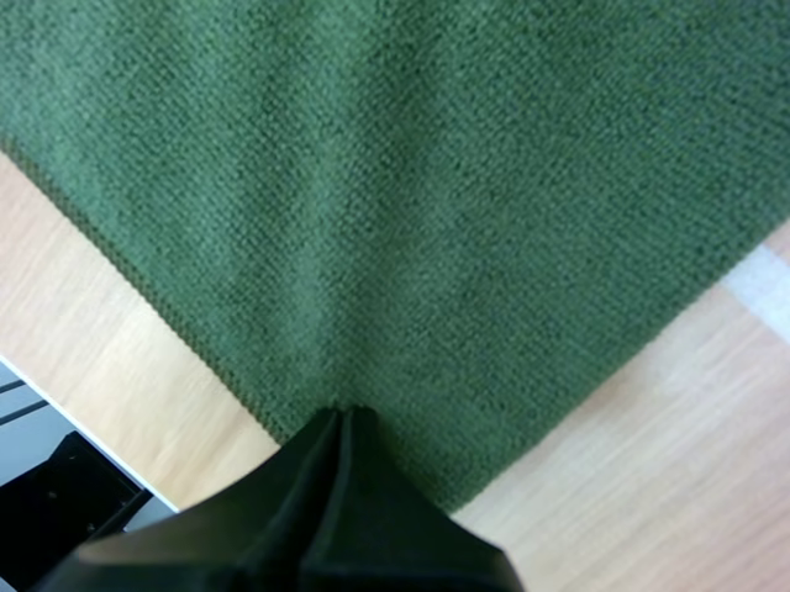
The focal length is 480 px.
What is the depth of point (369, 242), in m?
0.103
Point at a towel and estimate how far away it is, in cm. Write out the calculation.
Position in the image: (432, 184)
Edges: (106, 255), (744, 255)
Apparent size = 744 - 106 = 638 px
Real size ≈ 14.2 cm
Depth = focal length × real size / apparent size = 480 × 14.2 / 638 = 10.7 cm
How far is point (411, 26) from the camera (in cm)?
9.3
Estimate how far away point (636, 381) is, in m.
0.110
